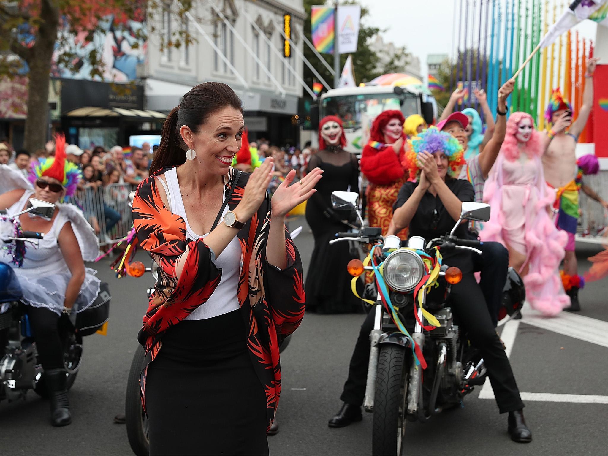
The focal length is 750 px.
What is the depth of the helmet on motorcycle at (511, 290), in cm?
493.8
